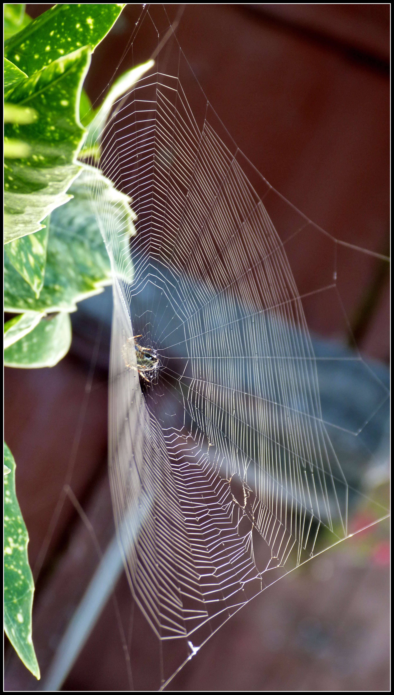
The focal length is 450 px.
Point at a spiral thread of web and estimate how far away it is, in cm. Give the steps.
Pixel: (211, 377)
Edge pixels: (169, 76), (232, 610)
Size in the image = √((232 − 169)² + (610 − 76)²) = 538 px
Actual size ≈ 19.0 cm
Depth = focal length × actual size / size in the image = 450 × 19.0 / 538 = 15.9 cm
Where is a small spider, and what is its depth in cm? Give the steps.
Pixel: (141, 358)
Edge pixels: (127, 339), (153, 374)
Size in the image = √((153 − 127)² + (374 − 339)²) = 44 px
Actual size ≈ 1.9 cm
Depth = focal length × actual size / size in the image = 450 × 1.9 / 44 = 19.4 cm
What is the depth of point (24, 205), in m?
0.081
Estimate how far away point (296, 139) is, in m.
0.200
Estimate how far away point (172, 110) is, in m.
0.139
